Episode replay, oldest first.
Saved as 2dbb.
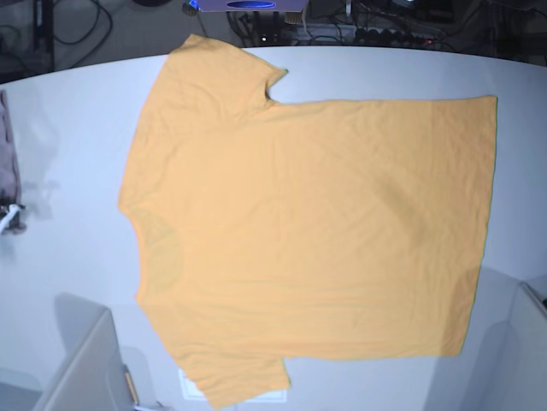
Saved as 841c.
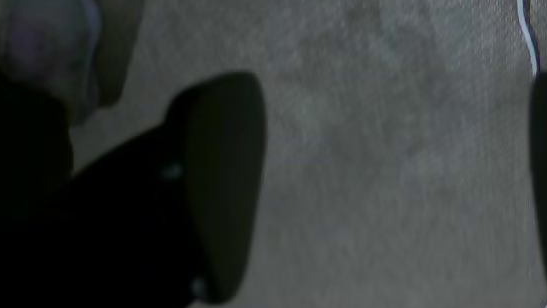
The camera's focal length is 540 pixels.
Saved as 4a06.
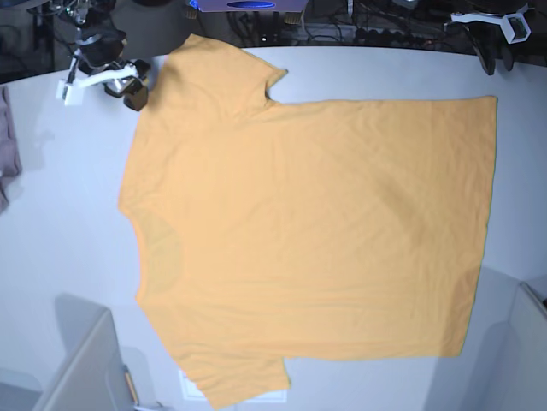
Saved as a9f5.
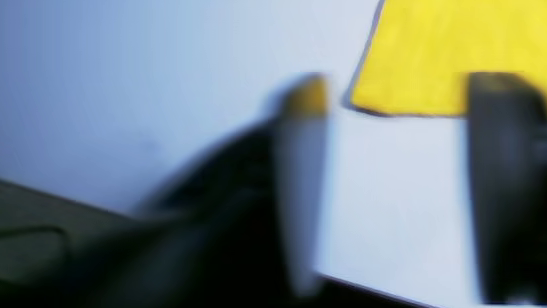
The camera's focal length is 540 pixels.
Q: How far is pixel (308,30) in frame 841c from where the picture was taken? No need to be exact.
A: Seen from the camera, pixel (308,30) in frame 841c lies at a depth of 68 cm.
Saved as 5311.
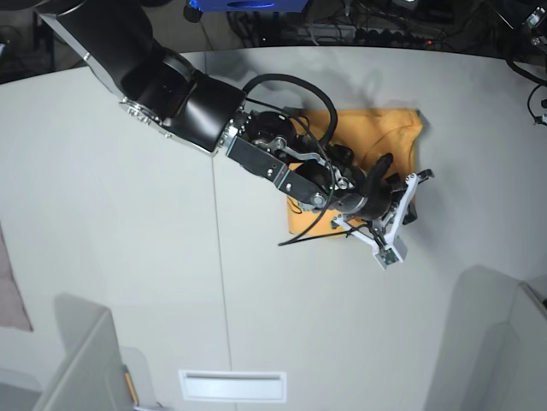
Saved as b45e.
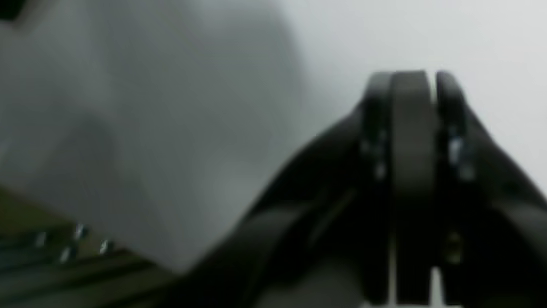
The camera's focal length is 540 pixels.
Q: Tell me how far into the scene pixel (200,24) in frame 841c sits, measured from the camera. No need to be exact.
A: Relative to the camera, pixel (200,24) in frame 841c sits at a depth of 72 cm.
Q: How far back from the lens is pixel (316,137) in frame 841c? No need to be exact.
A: The estimated depth of pixel (316,137) in frame 841c from the camera is 77 cm.
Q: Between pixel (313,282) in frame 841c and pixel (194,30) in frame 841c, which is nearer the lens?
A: Out of pixel (194,30) in frame 841c and pixel (313,282) in frame 841c, closest to the camera is pixel (194,30) in frame 841c.
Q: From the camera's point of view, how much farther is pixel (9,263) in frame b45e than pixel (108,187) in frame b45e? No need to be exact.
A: How much farther pixel (9,263) in frame b45e is than pixel (108,187) in frame b45e from the camera: 8 cm.
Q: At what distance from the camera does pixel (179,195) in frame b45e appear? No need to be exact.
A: Pixel (179,195) in frame b45e has a depth from the camera of 31 cm.
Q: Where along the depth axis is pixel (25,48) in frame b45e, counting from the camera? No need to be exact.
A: The picture puts pixel (25,48) in frame b45e at a depth of 37 cm.
